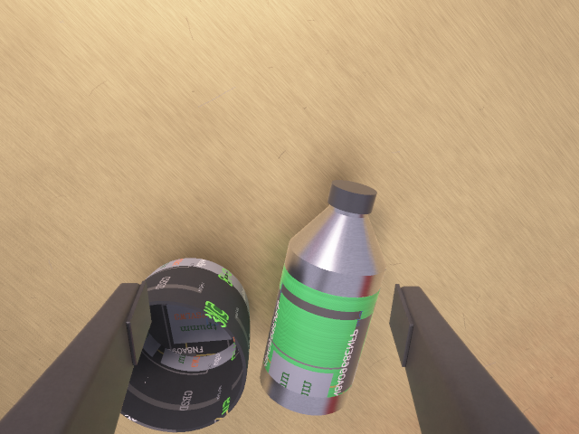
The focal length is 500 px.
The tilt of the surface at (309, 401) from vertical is 88°.
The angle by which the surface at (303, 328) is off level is 26°.
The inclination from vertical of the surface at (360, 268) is 50°.
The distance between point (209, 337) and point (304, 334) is 4 in.
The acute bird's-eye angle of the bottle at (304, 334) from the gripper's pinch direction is 80°.
